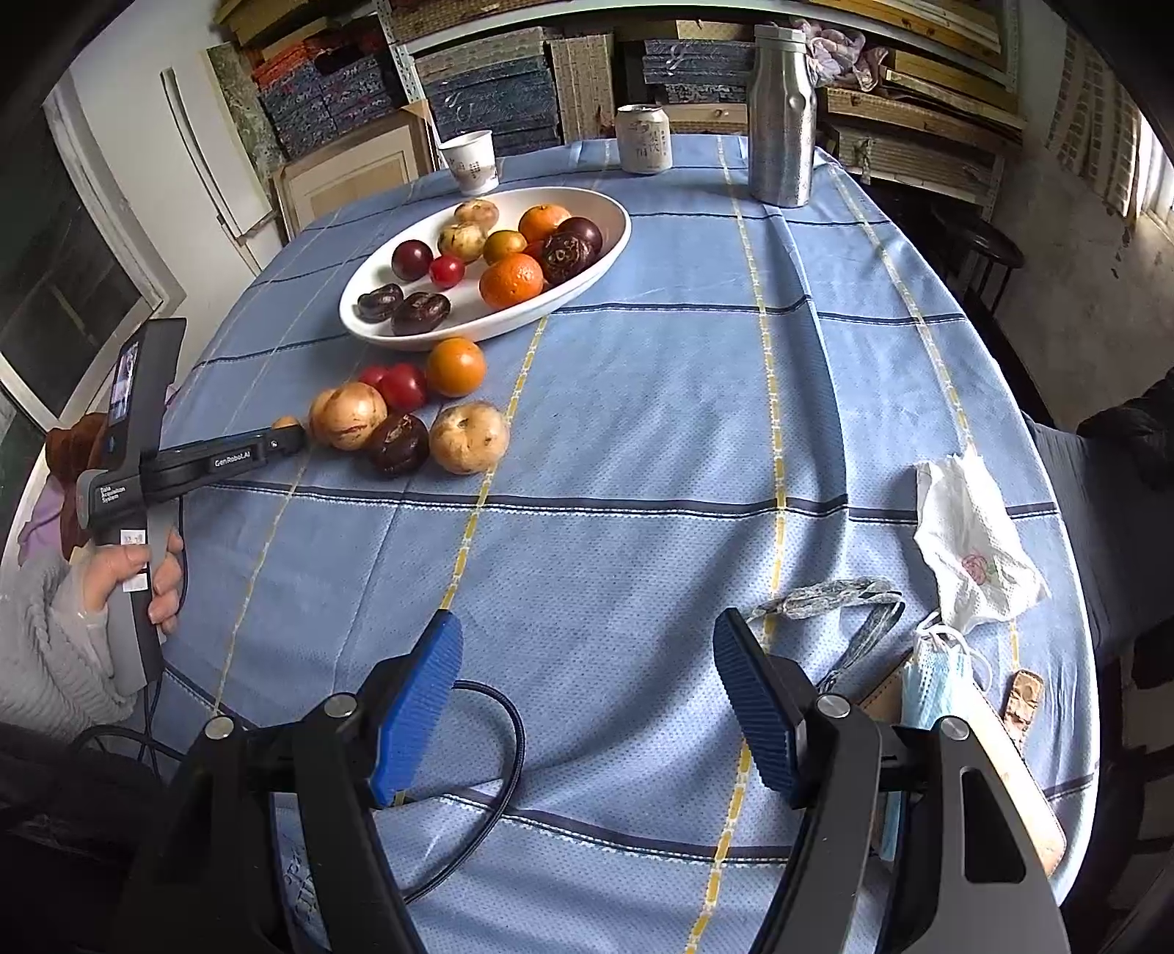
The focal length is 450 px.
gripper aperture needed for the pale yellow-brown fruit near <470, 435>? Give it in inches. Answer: 1.7 inches
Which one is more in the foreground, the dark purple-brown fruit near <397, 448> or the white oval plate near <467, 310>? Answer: the dark purple-brown fruit
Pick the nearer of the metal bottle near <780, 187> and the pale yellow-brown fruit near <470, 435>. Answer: the pale yellow-brown fruit
